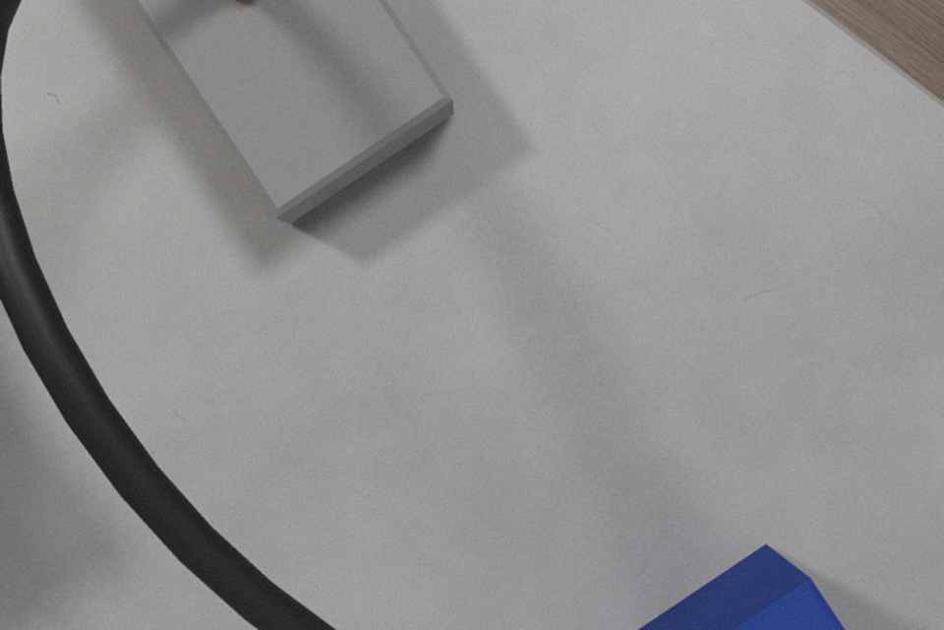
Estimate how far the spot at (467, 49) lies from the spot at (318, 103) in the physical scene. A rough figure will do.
Around 6 cm.

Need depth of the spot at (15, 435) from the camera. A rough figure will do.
Around 57 cm.

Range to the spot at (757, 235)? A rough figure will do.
Around 57 cm.

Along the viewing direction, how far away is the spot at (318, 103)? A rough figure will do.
Around 53 cm.

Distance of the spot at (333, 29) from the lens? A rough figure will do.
Around 53 cm.

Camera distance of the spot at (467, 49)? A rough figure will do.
Around 57 cm.

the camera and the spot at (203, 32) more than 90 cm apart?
No.

